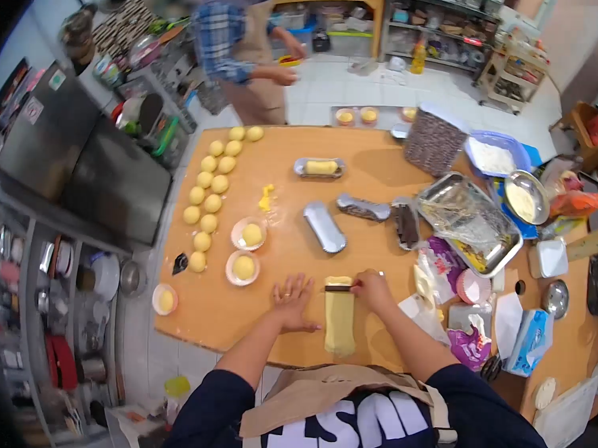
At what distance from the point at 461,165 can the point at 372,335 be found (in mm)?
540

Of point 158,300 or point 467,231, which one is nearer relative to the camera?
point 467,231

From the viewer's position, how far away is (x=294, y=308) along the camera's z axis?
21.99 inches

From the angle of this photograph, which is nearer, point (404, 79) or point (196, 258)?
point (196, 258)

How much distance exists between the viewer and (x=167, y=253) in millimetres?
706

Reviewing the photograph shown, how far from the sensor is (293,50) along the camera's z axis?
35.66 inches

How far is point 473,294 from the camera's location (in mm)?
470

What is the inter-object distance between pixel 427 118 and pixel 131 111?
72.73 inches

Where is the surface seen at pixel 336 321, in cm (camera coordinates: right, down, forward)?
(8.6, 23.8, 55.6)

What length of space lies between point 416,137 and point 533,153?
0.527 meters

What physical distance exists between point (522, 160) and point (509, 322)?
540 mm

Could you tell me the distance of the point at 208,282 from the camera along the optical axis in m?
0.639

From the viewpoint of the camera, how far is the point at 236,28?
1.901ft

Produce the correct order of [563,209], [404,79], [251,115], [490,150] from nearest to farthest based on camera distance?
[563,209]
[490,150]
[251,115]
[404,79]

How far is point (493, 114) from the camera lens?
148.3 cm

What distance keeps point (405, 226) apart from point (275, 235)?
1.124ft

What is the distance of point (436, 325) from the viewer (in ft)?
1.566

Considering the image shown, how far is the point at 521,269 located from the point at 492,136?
17.37 inches

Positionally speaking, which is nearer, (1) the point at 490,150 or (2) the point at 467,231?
(2) the point at 467,231

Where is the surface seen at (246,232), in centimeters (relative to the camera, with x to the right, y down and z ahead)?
(-14.3, 2.3, 66.0)

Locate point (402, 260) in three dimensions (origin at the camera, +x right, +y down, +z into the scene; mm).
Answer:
(262, 92, 579)

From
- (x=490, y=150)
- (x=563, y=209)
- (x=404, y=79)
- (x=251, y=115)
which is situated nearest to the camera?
(x=563, y=209)

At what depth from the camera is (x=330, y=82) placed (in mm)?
1776
